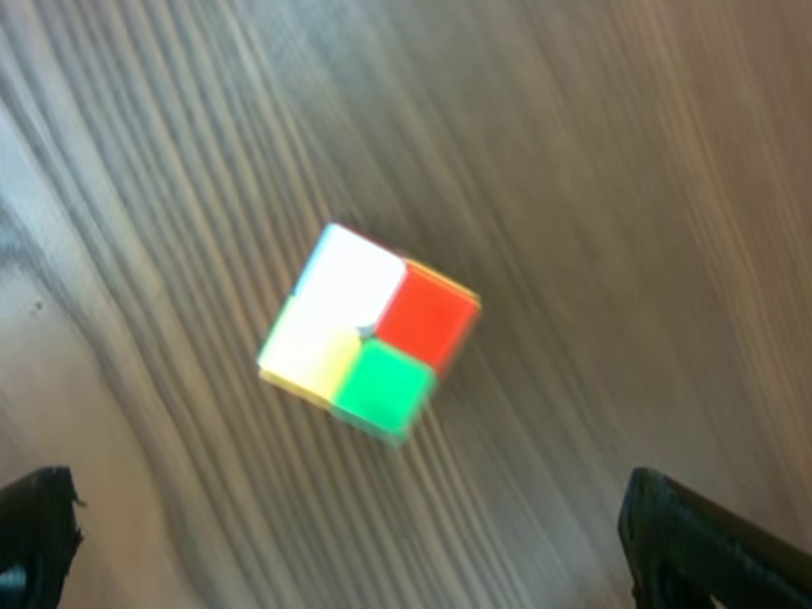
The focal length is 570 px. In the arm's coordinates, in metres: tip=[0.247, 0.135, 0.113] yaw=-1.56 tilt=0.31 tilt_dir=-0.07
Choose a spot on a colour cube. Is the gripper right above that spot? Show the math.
Colour cube: pixel (372, 327)
Where the gripper would land: (341, 370)
Error right in the picture ~ 0.009 m
Error up in the picture ~ 0.014 m
Picture right, in the arm's axes = (cos(yaw), sin(yaw)) = (cos(-1.56), sin(-1.56)) = (0.011, -1.000)
Picture up, in the arm's axes = (-sin(yaw), cos(yaw)) = (1.000, 0.011)
Move = error right * picture right + error up * picture up = 0.009 * (0.011, -1.000) + 0.014 * (1.000, 0.011) = (0.014, -0.009) m
New position = tip + move = (0.247, 0.135) + (0.014, -0.009) = (0.261, 0.126) m
Distance to move = sqrt(0.014**2 + (-0.009)**2) = 0.017 m
Lined up (within 0.02 m)? 0.017 < 0.02, so yes
